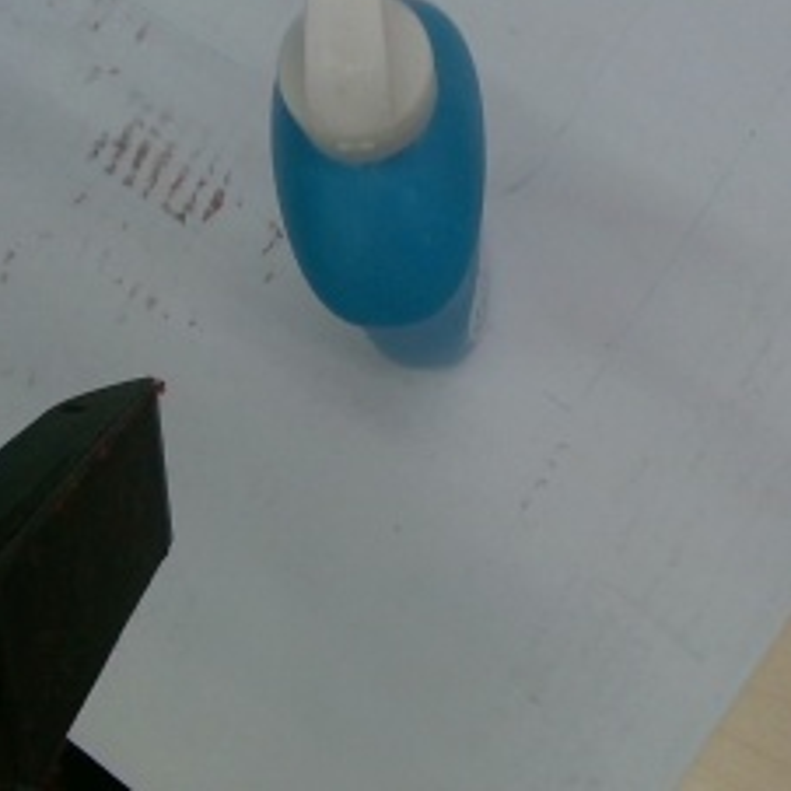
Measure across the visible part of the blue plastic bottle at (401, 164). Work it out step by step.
Physical span ≈ 5.1 cm
Opposite edges: (274, 164), (484, 164)
Span in pixels = 484 - 274 = 210 px
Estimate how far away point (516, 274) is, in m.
0.341
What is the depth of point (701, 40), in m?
0.341
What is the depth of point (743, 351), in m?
0.328
